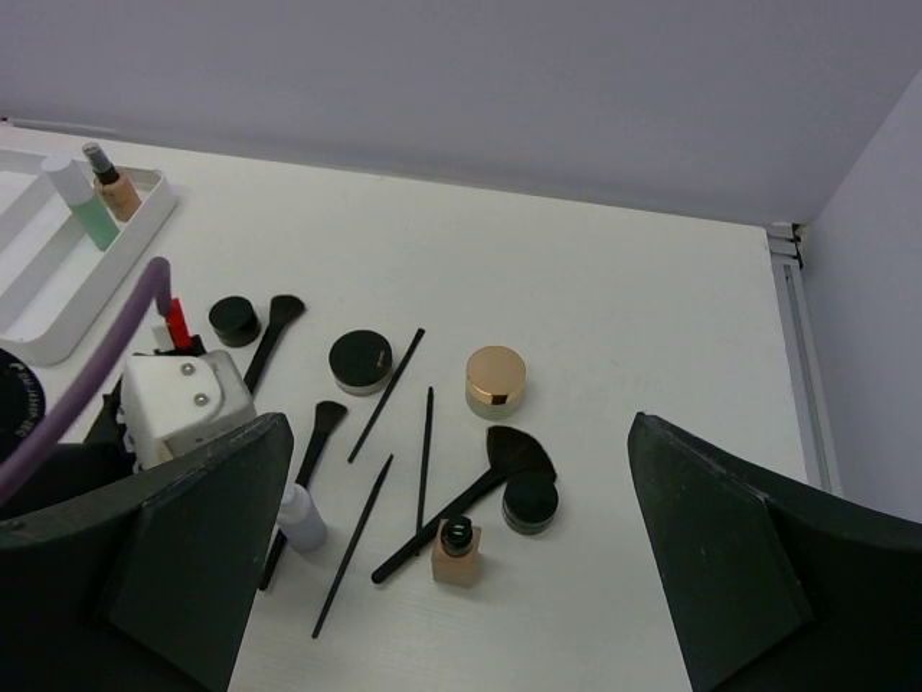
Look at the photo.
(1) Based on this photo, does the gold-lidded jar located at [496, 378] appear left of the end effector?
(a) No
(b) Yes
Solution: (a)
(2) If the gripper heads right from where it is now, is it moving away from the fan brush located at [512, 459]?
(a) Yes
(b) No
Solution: (b)
